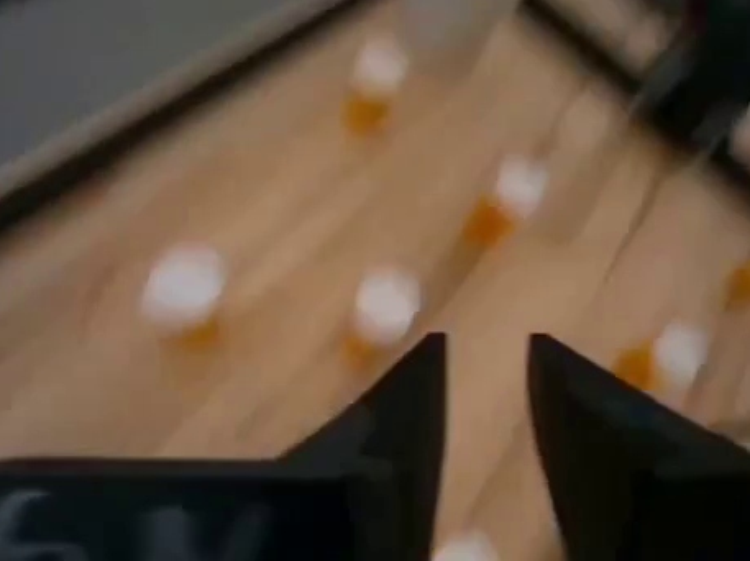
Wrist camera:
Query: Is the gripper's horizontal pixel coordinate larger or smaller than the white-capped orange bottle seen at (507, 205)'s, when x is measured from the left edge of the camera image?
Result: smaller
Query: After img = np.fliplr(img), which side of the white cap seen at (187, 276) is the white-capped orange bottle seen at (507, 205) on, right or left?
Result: left
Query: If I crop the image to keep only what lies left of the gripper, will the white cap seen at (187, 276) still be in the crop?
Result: yes
